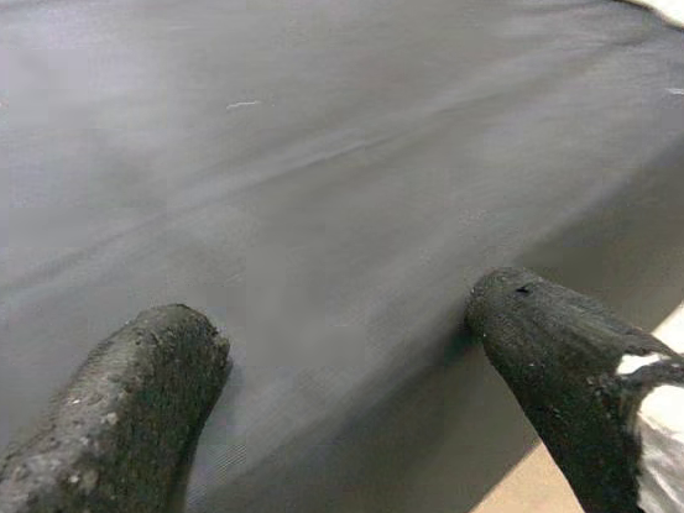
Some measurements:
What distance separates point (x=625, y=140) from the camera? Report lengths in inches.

Its depth is about 7 in.

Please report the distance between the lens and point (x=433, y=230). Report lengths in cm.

It's 13 cm away.

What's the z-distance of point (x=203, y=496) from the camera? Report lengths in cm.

Roughly 8 cm.

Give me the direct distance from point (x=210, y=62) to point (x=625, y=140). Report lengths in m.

The distance is about 0.16 m.

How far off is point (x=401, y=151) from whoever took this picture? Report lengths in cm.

Approximately 16 cm.

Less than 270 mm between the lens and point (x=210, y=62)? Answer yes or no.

yes

